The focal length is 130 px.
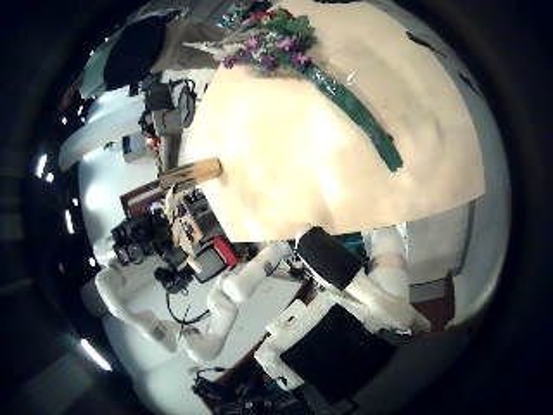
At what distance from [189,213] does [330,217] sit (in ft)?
4.699

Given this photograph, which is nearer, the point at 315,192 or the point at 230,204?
the point at 315,192

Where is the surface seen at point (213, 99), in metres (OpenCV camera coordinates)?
(-0.252, -0.449, 0.428)

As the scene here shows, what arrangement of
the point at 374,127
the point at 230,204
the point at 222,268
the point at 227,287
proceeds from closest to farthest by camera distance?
1. the point at 374,127
2. the point at 227,287
3. the point at 230,204
4. the point at 222,268

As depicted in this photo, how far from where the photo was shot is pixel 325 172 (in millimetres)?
314

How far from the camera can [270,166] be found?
0.414 meters

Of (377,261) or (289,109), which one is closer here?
(377,261)

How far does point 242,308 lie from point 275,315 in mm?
550

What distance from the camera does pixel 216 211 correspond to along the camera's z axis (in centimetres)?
81.0

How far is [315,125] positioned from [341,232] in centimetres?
30.1

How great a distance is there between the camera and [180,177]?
426 mm

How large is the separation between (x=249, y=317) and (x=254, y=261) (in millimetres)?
1664

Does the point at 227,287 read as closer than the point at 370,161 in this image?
No

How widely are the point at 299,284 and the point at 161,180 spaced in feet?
7.070

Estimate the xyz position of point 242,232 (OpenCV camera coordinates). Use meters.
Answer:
(-0.163, 0.159, 0.702)

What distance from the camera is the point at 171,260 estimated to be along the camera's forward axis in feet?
0.772

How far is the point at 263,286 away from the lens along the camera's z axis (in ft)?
6.584

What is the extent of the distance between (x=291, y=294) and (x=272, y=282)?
1.471 ft

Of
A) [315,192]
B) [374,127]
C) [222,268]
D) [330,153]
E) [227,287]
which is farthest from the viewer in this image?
[222,268]

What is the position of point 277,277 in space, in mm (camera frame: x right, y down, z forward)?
(93, 1308, 2115)

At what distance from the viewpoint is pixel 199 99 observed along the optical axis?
743 millimetres

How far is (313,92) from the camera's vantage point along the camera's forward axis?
24.0 cm

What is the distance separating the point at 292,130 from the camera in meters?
0.317
